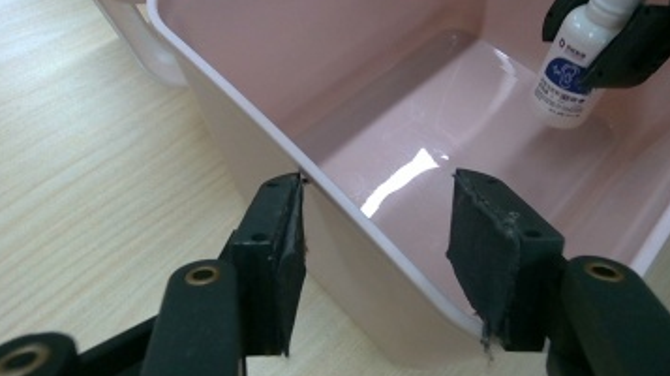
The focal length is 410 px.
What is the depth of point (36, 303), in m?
0.203
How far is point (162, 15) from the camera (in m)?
0.130
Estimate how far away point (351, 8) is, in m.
0.223
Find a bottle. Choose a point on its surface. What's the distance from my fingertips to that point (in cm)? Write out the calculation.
Where the fingertips would meet: pixel (382, 202), depth ≈ 11.4 cm
Bottle: pixel (563, 100), depth ≈ 19.8 cm
Ahead = object depth - fingertip depth = 19.8 - 11.4 = 8.4 cm
Right of the fingertips ≈ 9.6 cm
Down from the fingertips ≈ -4.4 cm
Distance = sqrt(ahead^2 + right^2 + down^2) = sqrt(8.4^2 + 9.6^2 + (-4.4)^2) = 13.5 cm
